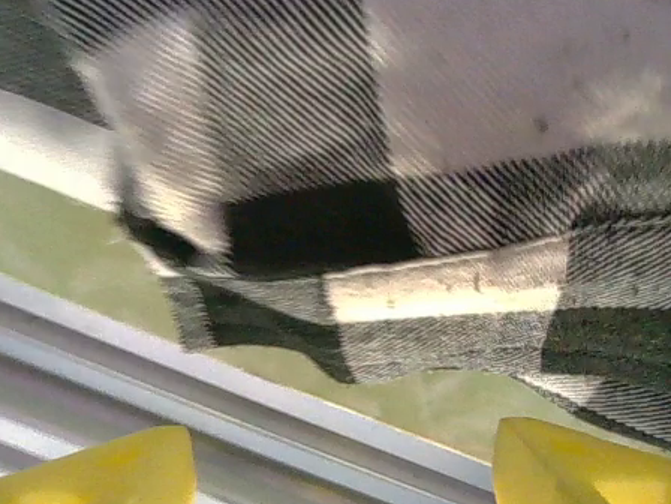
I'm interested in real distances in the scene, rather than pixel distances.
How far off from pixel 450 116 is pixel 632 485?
0.172 ft

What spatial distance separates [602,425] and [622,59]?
81 mm

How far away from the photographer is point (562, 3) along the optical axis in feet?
0.25

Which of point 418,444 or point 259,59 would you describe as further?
point 418,444

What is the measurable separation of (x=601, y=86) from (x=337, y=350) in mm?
65

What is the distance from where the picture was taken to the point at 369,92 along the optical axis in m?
0.08

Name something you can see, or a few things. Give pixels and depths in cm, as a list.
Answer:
- metal rail (75,326): 16.2 cm

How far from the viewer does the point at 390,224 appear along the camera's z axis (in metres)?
0.09

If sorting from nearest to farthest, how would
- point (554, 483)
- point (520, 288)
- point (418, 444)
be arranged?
point (554, 483) < point (520, 288) < point (418, 444)

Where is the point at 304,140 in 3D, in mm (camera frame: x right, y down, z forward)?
(-5, -17, 87)

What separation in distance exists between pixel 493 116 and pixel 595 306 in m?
0.04

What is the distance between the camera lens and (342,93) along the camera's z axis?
84mm

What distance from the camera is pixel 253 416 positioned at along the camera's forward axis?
165 millimetres

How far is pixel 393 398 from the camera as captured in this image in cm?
14.3

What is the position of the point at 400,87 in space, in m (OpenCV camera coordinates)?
(0.009, -0.023, 0.082)

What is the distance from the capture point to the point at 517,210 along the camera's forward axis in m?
0.08

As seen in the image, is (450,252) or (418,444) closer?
(450,252)

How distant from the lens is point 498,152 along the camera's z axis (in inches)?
3.21
